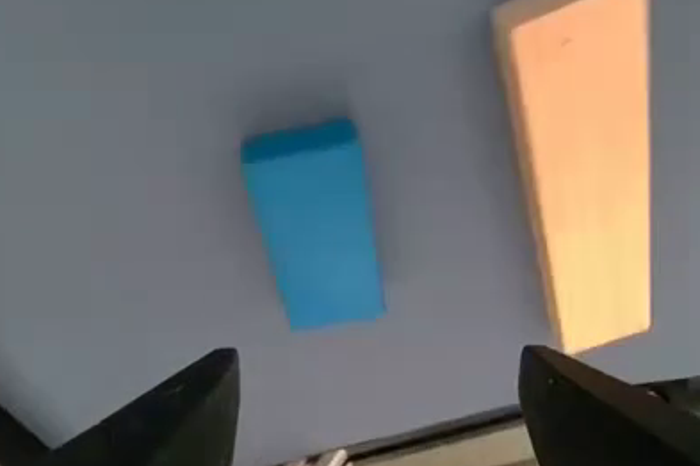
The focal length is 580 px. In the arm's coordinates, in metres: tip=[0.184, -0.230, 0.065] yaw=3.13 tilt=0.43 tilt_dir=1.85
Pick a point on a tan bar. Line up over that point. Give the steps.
Tan bar: at (585, 153)
Going straight down, the gripper lands at: (338, 216)
Error right in the image ≈ 0.061 m
Error up in the image ≈ 0.014 m
Image right, in the arm's axes = (cos(yaw), sin(yaw)) = (cos(3.13), sin(3.13)) = (-1.000, 0.012)
Image up, in the arm's axes = (-sin(yaw), cos(yaw)) = (-0.012, -1.000)
Move = error right · image right + error up · image up = 0.061 · (-1.000, 0.012) + 0.014 · (-0.012, -1.000) = (-0.061, -0.013) m
Goal = tip + move = (0.184, -0.230) + (-0.061, -0.013) = (0.123, -0.243) m
Distance to move = √((-0.061)² + (-0.013)²) = 0.062 m
Lined up before moving (within 0.02 m)? 0.062 ≥ 0.02, so no
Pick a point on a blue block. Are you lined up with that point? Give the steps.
Blue block: at (316, 223)
Going straight down, the gripper lands at: (338, 216)
Error right in the image ≈ -0.005 m
Error up in the image ≈ -0.002 m
Image right, in the arm's axes = (cos(yaw), sin(yaw)) = (cos(3.13), sin(3.13)) = (-1.000, 0.012)
Image up, in the arm's axes = (-sin(yaw), cos(yaw)) = (-0.012, -1.000)
Move = error right · image right + error up · image up = -0.005 · (-1.000, 0.012) + (-0.002) · (-0.012, -1.000) = (0.005, 0.002) m
Goal = tip + move = (0.184, -0.230) + (0.005, 0.002) = (0.189, -0.228) m
Distance to move = √(0.005² + 0.002²) = 0.005 m
Lined up (within 0.02 m)? 0.005 < 0.02, so yes
